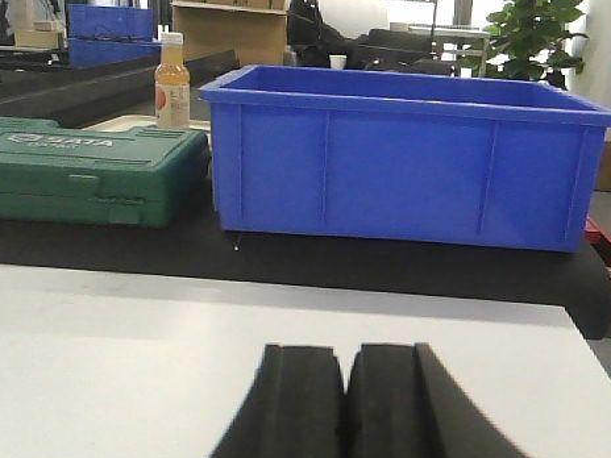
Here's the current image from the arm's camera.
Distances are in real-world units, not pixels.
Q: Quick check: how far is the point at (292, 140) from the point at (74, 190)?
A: 0.266 meters
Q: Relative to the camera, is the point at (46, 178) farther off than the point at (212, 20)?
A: No
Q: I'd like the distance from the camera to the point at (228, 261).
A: 0.773 meters
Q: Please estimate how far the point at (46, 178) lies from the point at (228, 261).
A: 0.235 meters
